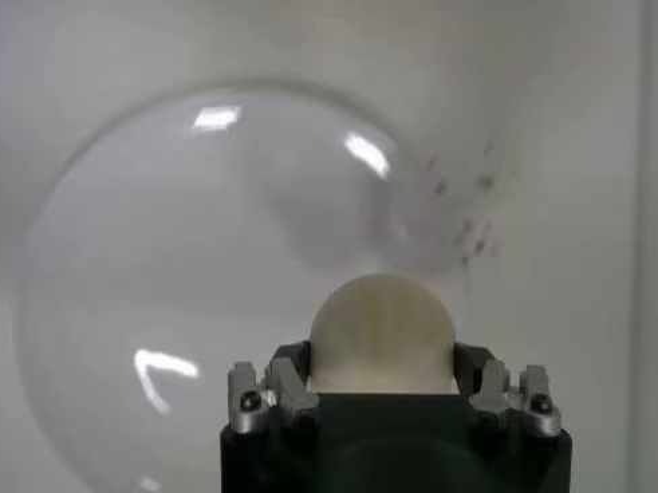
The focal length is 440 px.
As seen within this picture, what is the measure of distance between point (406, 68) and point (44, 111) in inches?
10.88

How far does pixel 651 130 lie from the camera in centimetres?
37.7

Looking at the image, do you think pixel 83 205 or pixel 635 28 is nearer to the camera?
pixel 83 205

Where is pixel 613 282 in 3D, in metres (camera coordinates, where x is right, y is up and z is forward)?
(0.252, -0.032, 0.370)

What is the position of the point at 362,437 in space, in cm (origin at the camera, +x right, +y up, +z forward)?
(1.1, -6.0, 13.7)

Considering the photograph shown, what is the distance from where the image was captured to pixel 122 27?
13.37 inches

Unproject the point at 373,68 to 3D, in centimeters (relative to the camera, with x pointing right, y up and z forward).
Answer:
(3.7, 14.5, 35.7)

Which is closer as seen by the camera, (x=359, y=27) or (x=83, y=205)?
(x=83, y=205)

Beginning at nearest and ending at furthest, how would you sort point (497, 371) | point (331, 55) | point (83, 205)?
point (497, 371) < point (83, 205) < point (331, 55)

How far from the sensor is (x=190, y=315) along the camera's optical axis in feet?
1.086

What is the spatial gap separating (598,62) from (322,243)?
0.297 metres

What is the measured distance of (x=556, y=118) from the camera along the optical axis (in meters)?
0.371

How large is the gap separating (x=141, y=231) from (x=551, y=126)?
1.135ft

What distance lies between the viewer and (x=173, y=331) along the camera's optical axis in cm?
32.9

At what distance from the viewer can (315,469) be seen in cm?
12.5

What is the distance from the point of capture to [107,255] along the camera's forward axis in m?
0.323

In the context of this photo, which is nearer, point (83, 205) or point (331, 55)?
point (83, 205)

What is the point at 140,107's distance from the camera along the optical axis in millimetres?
338

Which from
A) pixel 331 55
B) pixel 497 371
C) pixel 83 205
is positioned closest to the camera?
pixel 497 371

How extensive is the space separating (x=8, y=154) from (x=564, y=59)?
450 millimetres

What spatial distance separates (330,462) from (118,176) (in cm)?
26.7

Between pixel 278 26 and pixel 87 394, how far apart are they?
1.016 ft

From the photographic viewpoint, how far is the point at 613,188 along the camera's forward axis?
373mm
